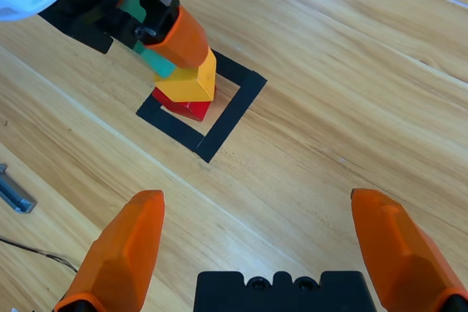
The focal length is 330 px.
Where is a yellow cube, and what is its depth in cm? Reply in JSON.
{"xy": [187, 84], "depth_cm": 26.0}
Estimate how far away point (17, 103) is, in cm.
38.3
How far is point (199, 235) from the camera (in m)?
0.312
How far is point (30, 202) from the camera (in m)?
0.346
